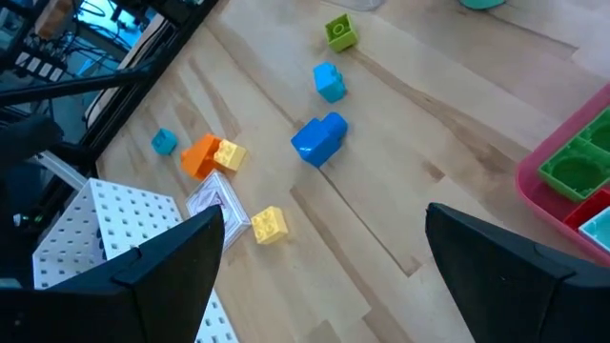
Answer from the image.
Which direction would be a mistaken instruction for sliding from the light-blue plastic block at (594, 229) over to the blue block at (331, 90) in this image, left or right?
right
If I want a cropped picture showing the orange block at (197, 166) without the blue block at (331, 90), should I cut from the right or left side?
right
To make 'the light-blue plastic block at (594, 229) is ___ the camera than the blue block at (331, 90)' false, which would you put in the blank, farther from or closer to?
farther from
